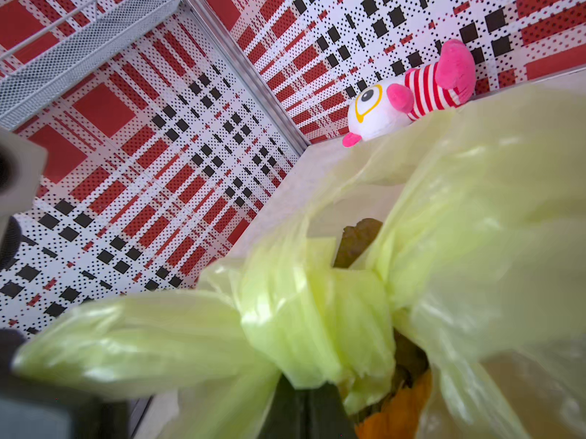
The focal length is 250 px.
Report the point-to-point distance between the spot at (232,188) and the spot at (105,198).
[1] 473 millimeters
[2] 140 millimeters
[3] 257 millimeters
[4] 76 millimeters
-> 3
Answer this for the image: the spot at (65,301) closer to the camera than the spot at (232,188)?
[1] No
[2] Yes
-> 2
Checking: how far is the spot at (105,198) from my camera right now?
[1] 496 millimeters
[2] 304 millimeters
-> 1
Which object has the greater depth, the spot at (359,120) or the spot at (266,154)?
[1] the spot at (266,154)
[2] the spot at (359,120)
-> 1
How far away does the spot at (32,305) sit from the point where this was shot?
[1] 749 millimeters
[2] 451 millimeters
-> 2
